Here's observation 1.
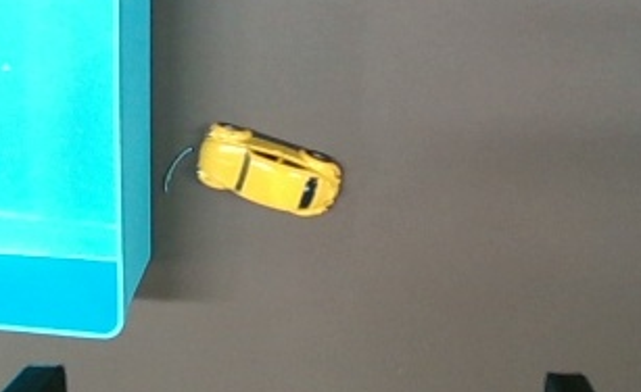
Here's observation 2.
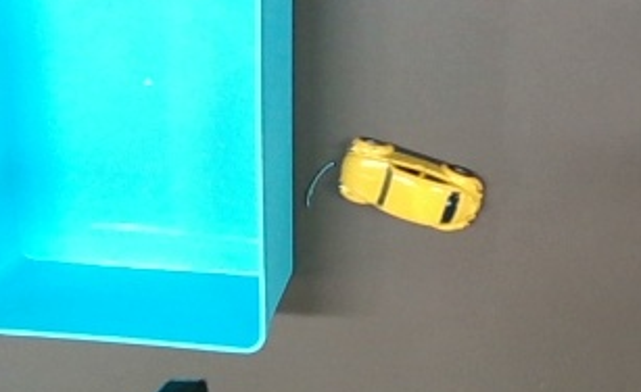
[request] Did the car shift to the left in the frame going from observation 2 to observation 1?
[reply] yes
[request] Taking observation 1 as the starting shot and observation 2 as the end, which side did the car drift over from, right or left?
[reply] left
